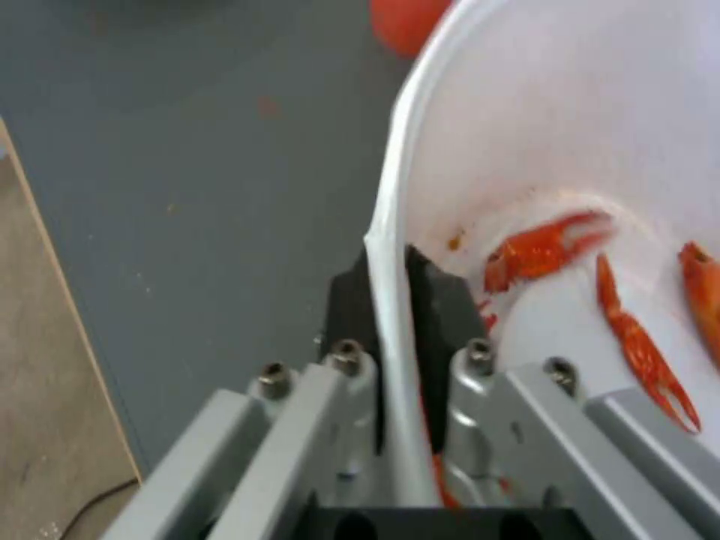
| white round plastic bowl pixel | (571, 121) |
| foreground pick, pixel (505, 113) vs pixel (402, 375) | pixel (402, 375) |
